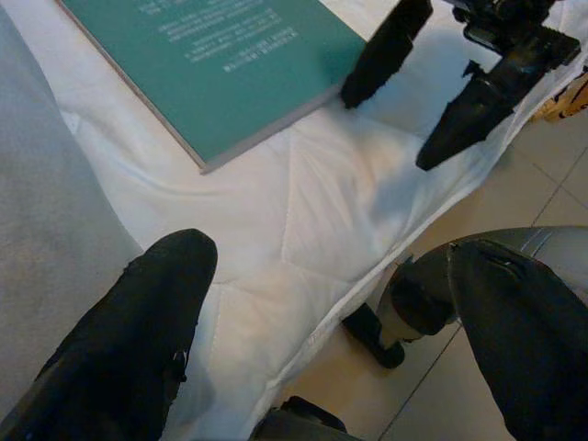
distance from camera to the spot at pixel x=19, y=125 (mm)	106
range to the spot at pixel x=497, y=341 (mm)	78
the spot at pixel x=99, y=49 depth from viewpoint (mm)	240
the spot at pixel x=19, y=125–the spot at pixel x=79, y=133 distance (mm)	123
